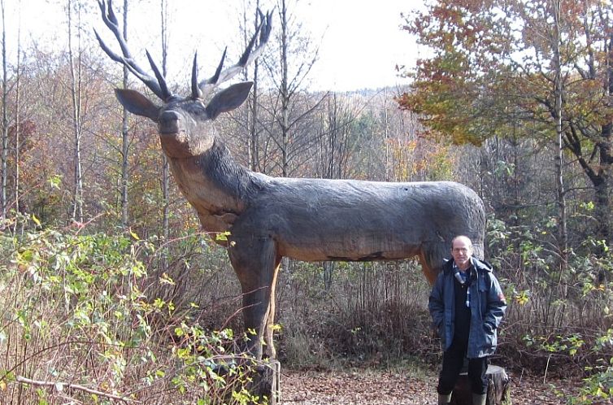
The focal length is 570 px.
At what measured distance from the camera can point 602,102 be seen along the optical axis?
9.45 meters

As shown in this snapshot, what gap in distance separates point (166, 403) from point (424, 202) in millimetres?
2566

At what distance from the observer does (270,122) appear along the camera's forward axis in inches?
405

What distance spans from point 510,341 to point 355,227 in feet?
9.88

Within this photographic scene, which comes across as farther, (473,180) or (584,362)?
(473,180)

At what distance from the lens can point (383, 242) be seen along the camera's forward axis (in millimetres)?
4656

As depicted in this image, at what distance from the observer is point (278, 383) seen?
4625 mm

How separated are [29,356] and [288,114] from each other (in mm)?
6893

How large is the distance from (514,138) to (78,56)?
371 inches

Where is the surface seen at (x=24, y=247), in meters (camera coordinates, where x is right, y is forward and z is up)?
(-1.47, 2.96, -0.24)

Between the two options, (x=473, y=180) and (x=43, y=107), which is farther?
(x=43, y=107)

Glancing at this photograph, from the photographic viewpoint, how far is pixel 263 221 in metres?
4.58

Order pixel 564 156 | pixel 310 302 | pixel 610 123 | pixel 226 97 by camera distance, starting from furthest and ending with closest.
1. pixel 564 156
2. pixel 610 123
3. pixel 310 302
4. pixel 226 97

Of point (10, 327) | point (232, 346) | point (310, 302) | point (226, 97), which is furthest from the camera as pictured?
point (310, 302)

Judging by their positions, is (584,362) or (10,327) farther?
(584,362)

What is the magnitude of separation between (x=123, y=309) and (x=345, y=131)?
6.08 metres

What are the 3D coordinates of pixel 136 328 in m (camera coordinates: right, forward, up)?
(-1.14, 3.78, -0.84)

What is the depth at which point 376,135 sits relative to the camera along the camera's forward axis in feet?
80.5

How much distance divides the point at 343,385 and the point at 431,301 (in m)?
2.39

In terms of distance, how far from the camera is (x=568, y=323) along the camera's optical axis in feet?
21.2

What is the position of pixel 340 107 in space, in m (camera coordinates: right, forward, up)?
(0.53, 8.83, 1.48)

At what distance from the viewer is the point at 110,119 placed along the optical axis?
63.9ft

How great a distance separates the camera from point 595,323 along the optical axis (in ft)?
20.7
